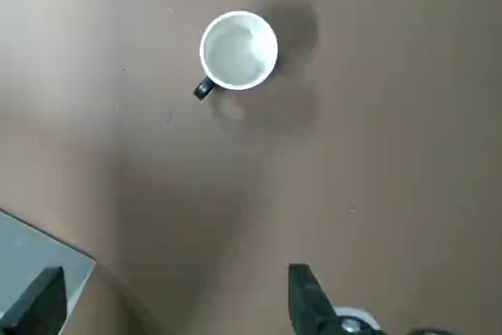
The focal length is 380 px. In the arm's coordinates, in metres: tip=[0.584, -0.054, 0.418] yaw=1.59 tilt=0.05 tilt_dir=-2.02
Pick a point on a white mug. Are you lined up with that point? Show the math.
White mug: pixel (240, 43)
Where the gripper would land: (208, 146)
Error right in the picture ≈ 0.047 m
Error up in the picture ≈ 0.149 m
Picture right, in the arm's axes = (cos(yaw), sin(yaw)) = (cos(1.59), sin(1.59)) = (-0.019, 1.000)
Picture up, in the arm's axes = (-sin(yaw), cos(yaw)) = (-1.000, -0.019)
Move = error right × picture right + error up × picture up = 0.047 × (-0.019, 1.000) + 0.149 × (-1.000, -0.019) = (-0.150, 0.044) m
Goal = tip + move = (0.584, -0.054) + (-0.150, 0.044) = (0.434, -0.010) m
Distance to move = √((-0.150)² + 0.044²) = 0.156 m
Lined up (within 0.02 m)? 0.156 ≥ 0.02, so no
